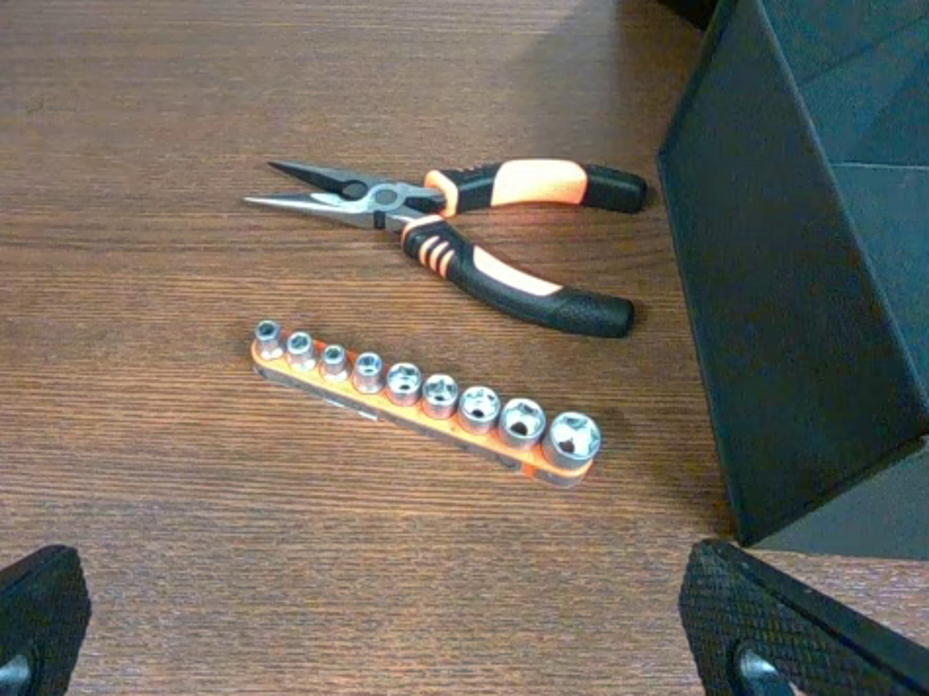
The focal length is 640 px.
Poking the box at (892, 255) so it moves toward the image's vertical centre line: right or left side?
right

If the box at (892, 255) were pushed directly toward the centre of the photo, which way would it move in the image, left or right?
left

